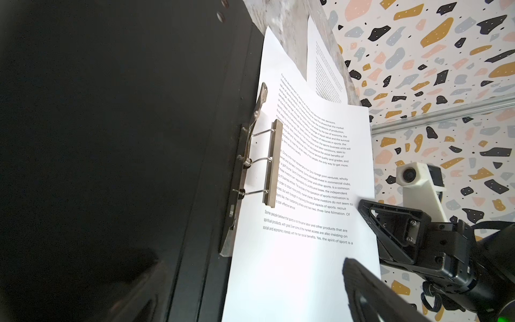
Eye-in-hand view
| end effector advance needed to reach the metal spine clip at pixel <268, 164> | 6.8 centimetres |
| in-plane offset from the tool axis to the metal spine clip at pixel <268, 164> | right: 1.3 centimetres; up: 2.7 centimetres |
